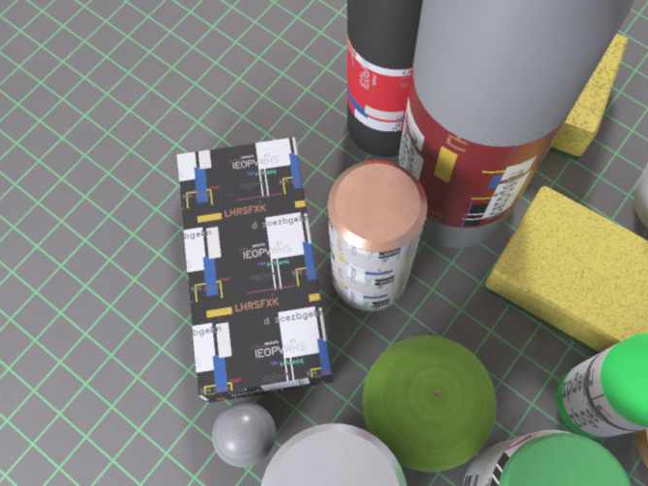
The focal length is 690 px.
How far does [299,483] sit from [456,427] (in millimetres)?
98

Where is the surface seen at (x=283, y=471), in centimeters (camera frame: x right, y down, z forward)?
(-2.0, 11.3, 34.1)

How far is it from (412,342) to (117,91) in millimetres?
312

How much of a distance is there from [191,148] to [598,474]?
0.358 m

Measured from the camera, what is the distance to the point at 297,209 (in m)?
0.467

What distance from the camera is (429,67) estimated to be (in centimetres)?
32.7

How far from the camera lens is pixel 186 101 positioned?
542mm

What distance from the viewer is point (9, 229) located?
1.670 ft

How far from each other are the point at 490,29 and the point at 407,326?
0.247 m

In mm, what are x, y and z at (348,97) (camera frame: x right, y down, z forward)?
(17, -102, 482)

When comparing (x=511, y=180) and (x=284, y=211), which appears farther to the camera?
(x=284, y=211)

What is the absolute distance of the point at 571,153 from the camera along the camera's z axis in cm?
50.7

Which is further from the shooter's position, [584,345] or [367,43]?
[584,345]

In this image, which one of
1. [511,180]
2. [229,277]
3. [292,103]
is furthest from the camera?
[292,103]

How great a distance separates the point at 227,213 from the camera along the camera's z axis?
46.7 cm

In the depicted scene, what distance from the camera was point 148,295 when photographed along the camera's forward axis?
1.603 ft

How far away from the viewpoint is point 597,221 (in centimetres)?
45.5
